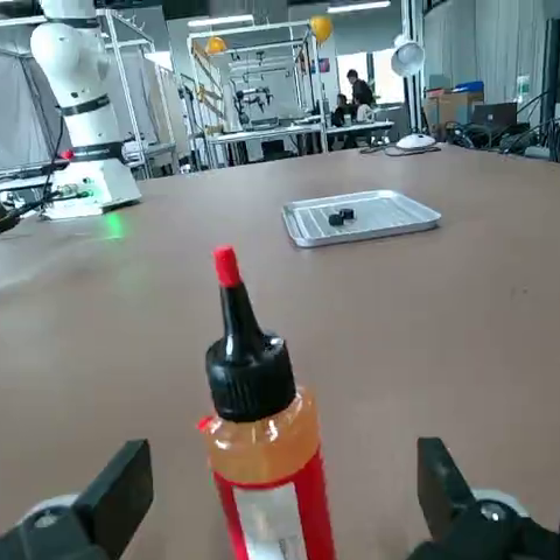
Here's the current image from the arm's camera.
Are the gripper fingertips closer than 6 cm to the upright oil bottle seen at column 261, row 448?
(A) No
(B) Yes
B
